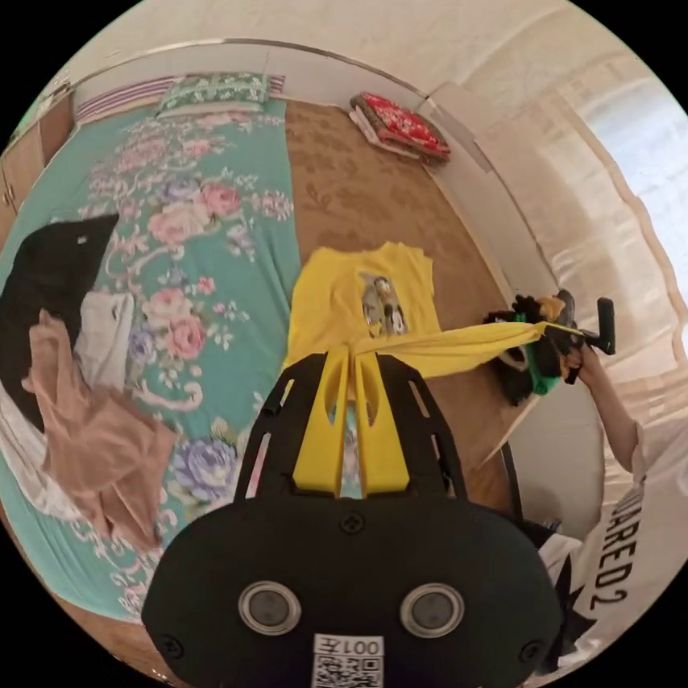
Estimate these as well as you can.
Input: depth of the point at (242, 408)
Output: I'd estimate 43.3 cm.
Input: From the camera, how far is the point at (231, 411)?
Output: The camera is 42.2 cm from the point at (231, 411).
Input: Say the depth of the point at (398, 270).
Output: Somewhere near 73.4 cm.
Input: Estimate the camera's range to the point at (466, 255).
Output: I'd estimate 97.5 cm.
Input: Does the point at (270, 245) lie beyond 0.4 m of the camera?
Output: Yes
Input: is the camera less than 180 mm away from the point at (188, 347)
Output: No
